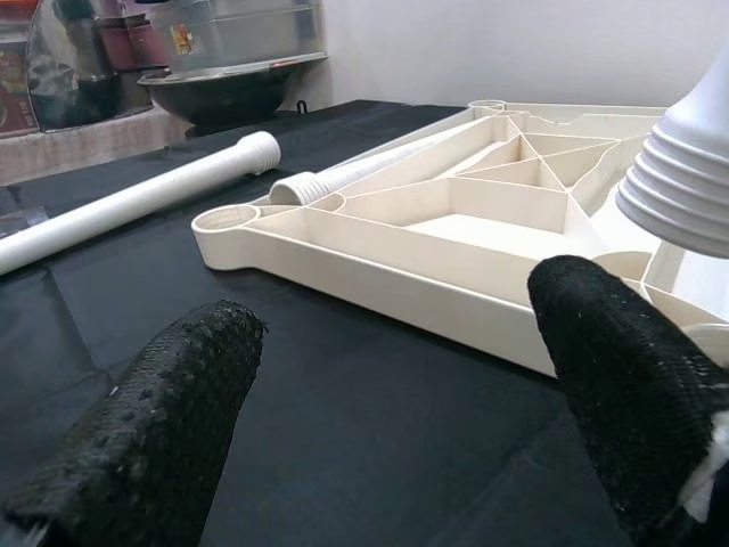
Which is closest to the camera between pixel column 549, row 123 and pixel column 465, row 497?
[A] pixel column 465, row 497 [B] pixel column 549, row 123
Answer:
[A] pixel column 465, row 497
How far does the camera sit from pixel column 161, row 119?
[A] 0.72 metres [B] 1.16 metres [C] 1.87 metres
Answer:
[B] 1.16 metres
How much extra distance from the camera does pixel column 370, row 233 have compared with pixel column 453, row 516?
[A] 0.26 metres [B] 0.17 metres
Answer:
[B] 0.17 metres
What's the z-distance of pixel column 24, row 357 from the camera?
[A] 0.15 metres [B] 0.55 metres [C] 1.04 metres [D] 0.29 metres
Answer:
[D] 0.29 metres
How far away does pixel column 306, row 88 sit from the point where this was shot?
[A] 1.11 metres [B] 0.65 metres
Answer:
[A] 1.11 metres
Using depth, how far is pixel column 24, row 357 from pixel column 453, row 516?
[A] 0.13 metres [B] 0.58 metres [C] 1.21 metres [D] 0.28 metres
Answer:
[D] 0.28 metres
